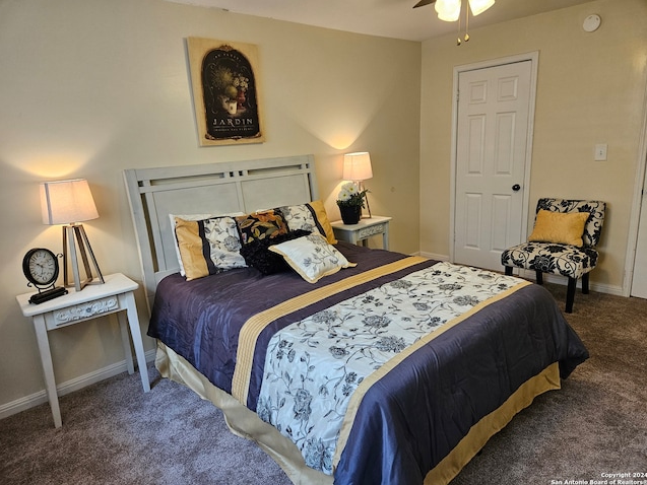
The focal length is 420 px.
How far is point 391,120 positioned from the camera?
4366 mm

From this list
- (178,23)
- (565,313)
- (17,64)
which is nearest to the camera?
(17,64)

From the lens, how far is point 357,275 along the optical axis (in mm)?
2529

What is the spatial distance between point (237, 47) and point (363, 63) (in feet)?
4.55

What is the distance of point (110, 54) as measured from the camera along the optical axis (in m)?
2.56

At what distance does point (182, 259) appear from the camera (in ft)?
8.76

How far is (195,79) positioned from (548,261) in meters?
3.03

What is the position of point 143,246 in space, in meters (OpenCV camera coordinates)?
(-1.18, 0.02, 2.73)

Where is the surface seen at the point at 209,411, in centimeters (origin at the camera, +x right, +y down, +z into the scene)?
(-65, 96, 236)

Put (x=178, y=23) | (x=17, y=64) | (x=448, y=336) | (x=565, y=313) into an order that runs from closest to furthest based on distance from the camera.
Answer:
(x=448, y=336), (x=17, y=64), (x=178, y=23), (x=565, y=313)

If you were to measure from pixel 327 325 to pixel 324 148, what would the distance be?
91.3 inches

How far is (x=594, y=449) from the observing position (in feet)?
6.27

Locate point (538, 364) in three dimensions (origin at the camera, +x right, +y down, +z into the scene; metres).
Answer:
(1.08, 0.61, 2.08)

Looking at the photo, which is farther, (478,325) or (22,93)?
(22,93)

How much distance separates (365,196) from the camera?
3.90 m

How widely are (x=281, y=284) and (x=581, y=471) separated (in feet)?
5.49

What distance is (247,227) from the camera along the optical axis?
2819 mm

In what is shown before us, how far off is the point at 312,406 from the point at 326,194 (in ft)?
8.49

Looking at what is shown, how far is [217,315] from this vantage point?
2.19 m

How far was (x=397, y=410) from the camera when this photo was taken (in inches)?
56.4

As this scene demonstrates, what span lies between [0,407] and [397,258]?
2.57 meters

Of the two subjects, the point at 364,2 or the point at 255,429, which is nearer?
the point at 255,429

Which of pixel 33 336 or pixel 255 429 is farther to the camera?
pixel 33 336
